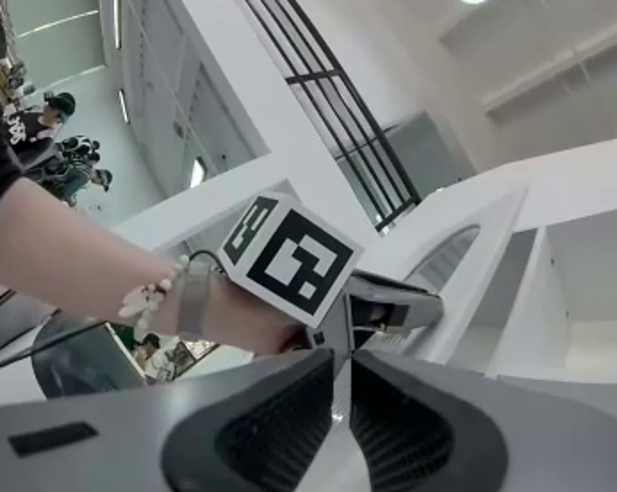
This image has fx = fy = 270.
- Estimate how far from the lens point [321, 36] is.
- Along the camera's viewing axis, point [321, 36] is 236 cm out.
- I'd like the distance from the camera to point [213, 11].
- Point [213, 11] lies at roughly 168 cm from the camera.
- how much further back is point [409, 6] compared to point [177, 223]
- The depth of point [409, 6] exceeds that of point [177, 223] by 152 cm.
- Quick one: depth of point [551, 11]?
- In camera coordinates, point [551, 11] has a depth of 178 cm.
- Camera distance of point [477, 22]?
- The scene depth at point [477, 22] is 259 cm.
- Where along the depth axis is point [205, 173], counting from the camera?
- From the viewpoint of this photo, point [205, 173] is 283 cm away.
